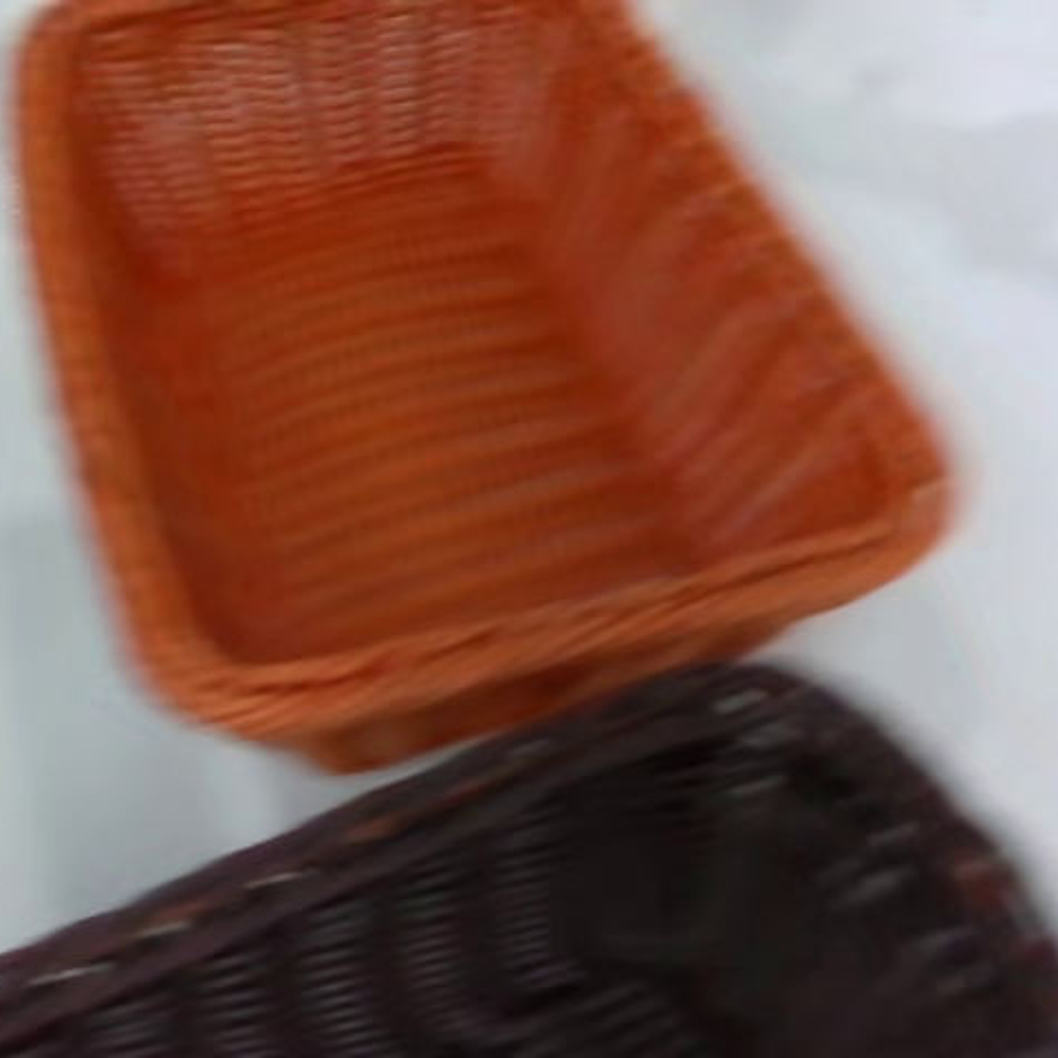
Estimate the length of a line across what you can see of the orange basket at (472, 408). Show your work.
Physical span: about 20.0 cm
Edge pixels: (71, 429), (773, 214)
Span in pixels = sqrt((773 - 71)^2 + (429 - 214)^2) = 734 px
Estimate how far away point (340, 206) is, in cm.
50.4
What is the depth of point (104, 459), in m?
0.323
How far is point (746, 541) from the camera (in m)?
0.375
